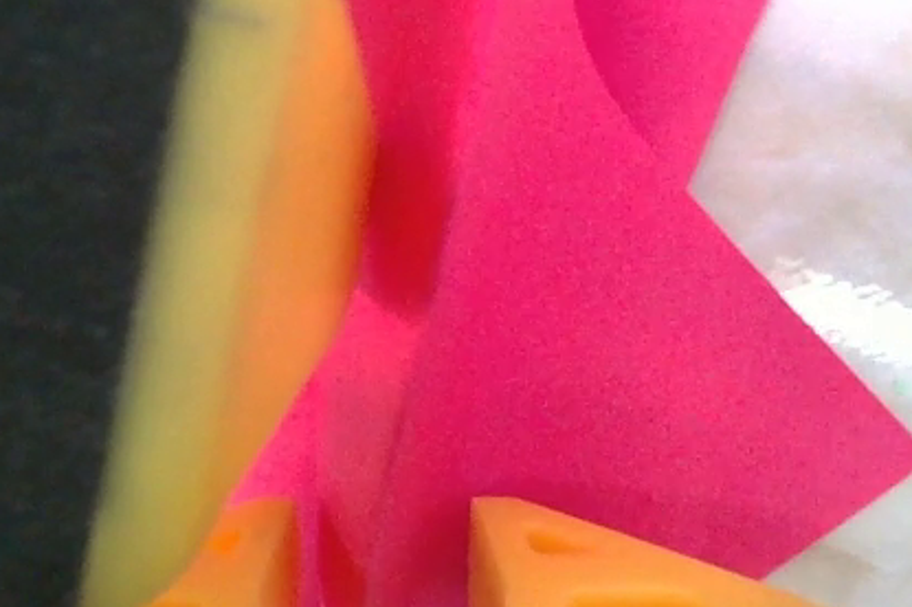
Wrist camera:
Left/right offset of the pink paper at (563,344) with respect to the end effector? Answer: Best guess: 2 cm right.
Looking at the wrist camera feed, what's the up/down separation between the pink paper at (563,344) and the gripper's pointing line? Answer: That's 2 cm up, gripper frame.
